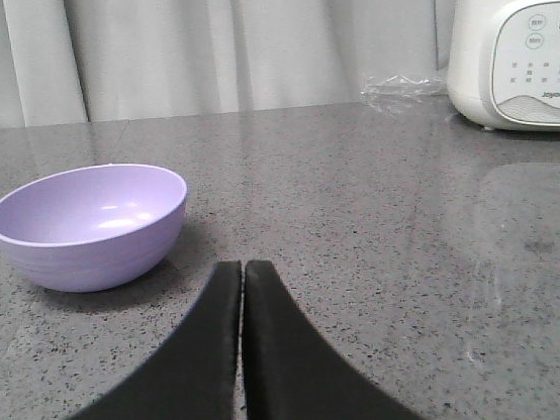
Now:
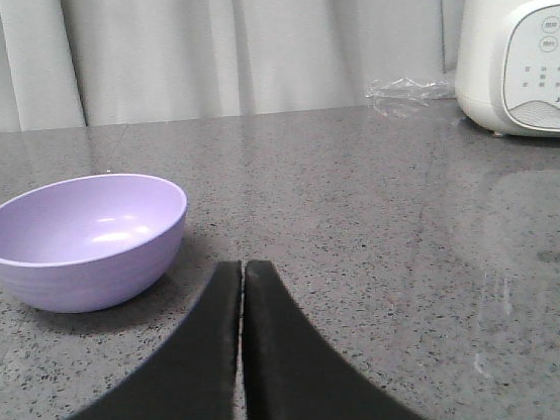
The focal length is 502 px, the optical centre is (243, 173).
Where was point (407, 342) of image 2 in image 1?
[393, 317]
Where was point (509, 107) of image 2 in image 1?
[498, 102]
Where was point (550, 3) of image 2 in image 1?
[536, 1]
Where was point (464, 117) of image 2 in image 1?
[456, 113]
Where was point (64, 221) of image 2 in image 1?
[70, 208]
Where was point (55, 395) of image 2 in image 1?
[64, 365]
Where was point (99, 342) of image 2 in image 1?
[105, 319]
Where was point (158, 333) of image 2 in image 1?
[160, 311]
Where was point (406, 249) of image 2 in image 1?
[395, 235]
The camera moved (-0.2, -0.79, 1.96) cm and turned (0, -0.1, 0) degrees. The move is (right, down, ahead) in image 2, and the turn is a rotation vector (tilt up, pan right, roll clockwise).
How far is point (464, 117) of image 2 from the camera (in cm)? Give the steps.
In image 1: (456, 113)
Lens distortion: small
With the camera's turn undone = (456, 113) rotated by (0, 0.1, 0) degrees = (457, 113)
Parallax in x = 457 - 464 = -7 px, too small to triangulate
Estimated depth: about 68.3 cm
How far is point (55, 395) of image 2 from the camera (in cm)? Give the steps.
In image 1: (64, 365)
Lens distortion: small
With the camera's turn undone = (64, 365) rotated by (0, 0.1, 0) degrees = (65, 365)
Parallax in y = 365 - 395 = -30 px
Pixels from centre = 365 - 173 = 192 px
Depth = (focal length * move down - pixels from centre * move ahead) / parallax = (502 * (-0.79) - 192 * 1.96) / (-30) = (-396.58 - 376.32) / (-30) = -772.9 / (-30) = 25.8 cm
